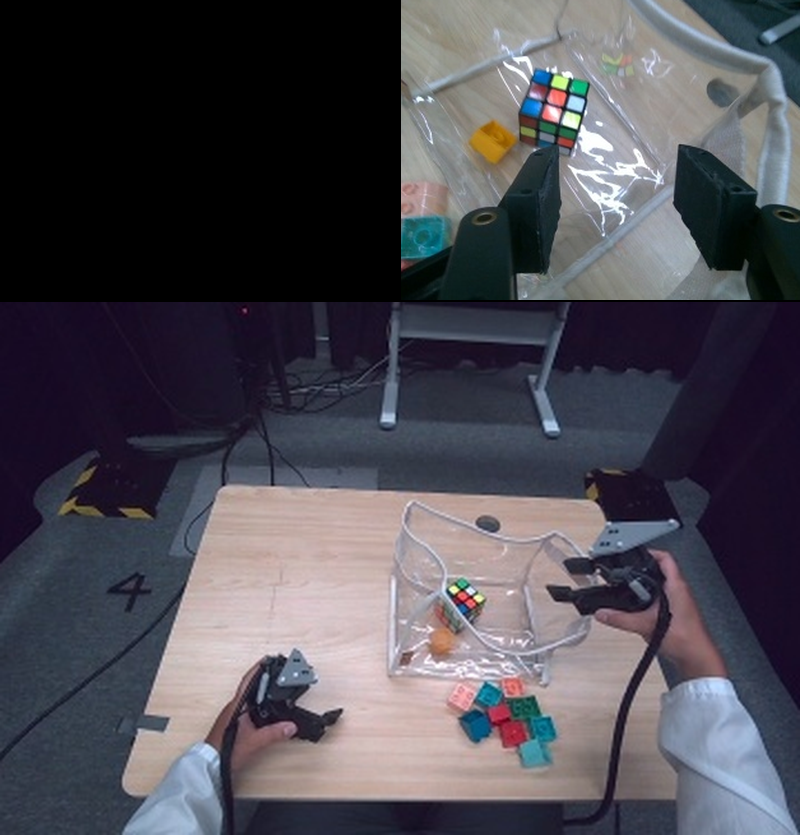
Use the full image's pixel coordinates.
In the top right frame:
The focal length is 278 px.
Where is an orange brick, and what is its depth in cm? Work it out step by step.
Pixel: (491, 143)
Edge pixels: (478, 128), (506, 153)
Size in pixels = √((506 - 478)² + (153 - 128)²) = 38 px
True size ≈ 3.5 cm
Distance = focal length · true size / size in pixels = 278 · 3.5 / 38 = 25.6 cm
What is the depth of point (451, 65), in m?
0.32
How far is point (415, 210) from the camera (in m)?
0.23
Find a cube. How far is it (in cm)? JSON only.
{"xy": [553, 111], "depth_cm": 24.8}
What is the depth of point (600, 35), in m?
0.38
